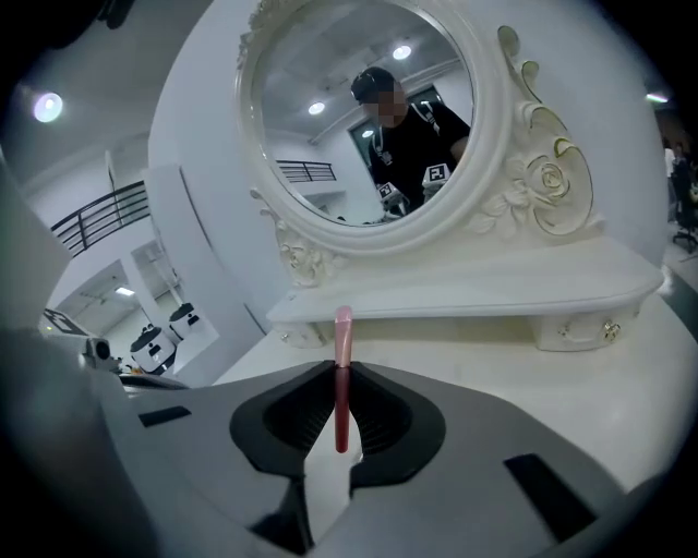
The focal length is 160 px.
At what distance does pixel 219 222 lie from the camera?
0.671 m

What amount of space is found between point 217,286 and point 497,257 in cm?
120.4

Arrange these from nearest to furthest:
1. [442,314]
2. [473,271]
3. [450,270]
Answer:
[442,314], [473,271], [450,270]

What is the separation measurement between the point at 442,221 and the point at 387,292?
0.141 metres

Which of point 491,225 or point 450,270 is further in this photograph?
point 450,270

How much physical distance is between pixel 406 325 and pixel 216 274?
42.01 inches

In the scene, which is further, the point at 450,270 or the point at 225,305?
the point at 225,305

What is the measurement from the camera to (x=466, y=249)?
0.735ft

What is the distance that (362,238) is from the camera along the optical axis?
0.981 ft

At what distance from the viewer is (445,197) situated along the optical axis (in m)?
0.202

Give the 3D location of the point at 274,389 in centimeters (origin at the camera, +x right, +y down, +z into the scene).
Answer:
(-3.3, 5.0, 6.5)

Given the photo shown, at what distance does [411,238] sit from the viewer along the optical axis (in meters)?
0.255

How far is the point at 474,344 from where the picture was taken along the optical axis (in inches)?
7.79

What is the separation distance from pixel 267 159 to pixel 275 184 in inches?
3.10

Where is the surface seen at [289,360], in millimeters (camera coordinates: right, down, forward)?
(-136, 189, 364)

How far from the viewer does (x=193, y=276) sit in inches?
29.47

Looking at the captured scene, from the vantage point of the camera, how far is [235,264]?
0.779 m
